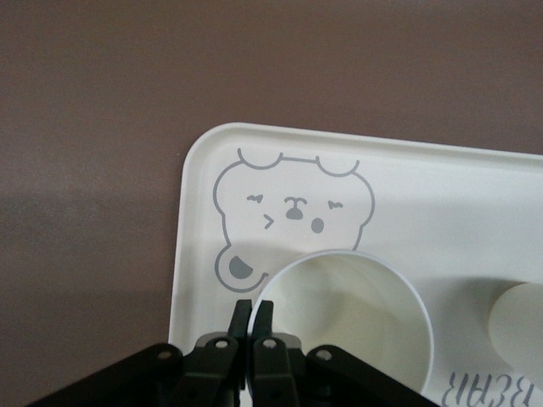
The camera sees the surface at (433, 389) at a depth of 0.218 meters.
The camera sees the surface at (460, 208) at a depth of 0.220 meters.
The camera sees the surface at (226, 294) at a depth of 0.207 meters.
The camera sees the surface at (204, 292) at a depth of 0.206 meters.
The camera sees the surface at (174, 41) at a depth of 0.209 meters.
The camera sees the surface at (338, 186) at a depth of 0.214 meters.
